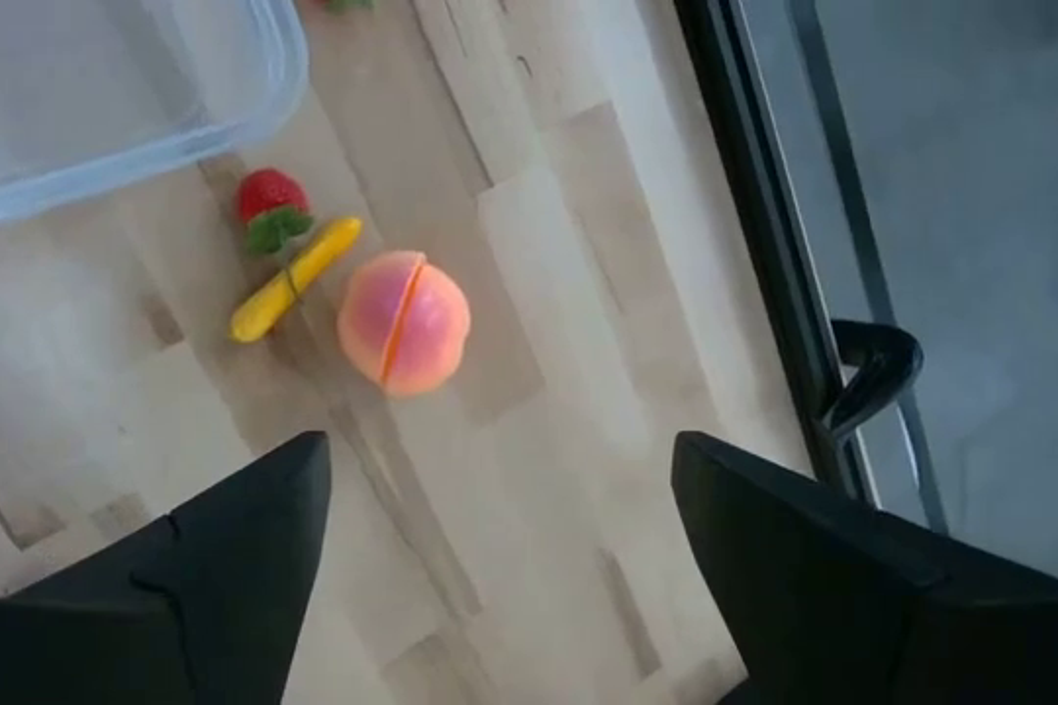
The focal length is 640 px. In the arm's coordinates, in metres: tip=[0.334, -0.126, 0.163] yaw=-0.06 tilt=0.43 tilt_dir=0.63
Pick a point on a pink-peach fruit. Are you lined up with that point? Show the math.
Pink-peach fruit: at (406, 324)
Where the gripper would land: (363, 368)
Error right in the image: about 0.014 m
Error up in the image: about 0.017 m
Image right, in the arm's axes = (cos(yaw), sin(yaw)) = (cos(-0.06), sin(-0.06)) = (0.998, -0.060)
Image up, in the arm's axes = (-sin(yaw), cos(yaw)) = (0.060, 0.998)
Move = error right * image right + error up * image up = 0.014 * (0.998, -0.060) + 0.017 * (0.060, 0.998) = (0.015, 0.016) m
New position = tip + move = (0.334, -0.126) + (0.015, 0.016) = (0.349, -0.110) m
Length of the move = sqrt(0.015^2 + 0.016^2) = 0.022 m
Lined up (within 0.02 m)? 0.022 >= 0.02, so no
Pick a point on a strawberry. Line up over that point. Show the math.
Strawberry: at (277, 204)
Where the gripper would land: (363, 368)
Error right in the image: about -0.030 m
Error up in the image: about 0.061 m
Image right, in the arm's axes = (cos(yaw), sin(yaw)) = (cos(-0.06), sin(-0.06)) = (0.998, -0.060)
Image up, in the arm's axes = (-sin(yaw), cos(yaw)) = (0.060, 0.998)
Move = error right * image right + error up * image up = -0.030 * (0.998, -0.060) + 0.061 * (0.060, 0.998) = (-0.026, 0.063) m
New position = tip + move = (0.334, -0.126) + (-0.026, 0.063) = (0.308, -0.063) m
Length of the move = sqrt((-0.026)^2 + 0.063^2) = 0.068 m
Already lined up (within 0.02 m)? 0.068 >= 0.02, so no
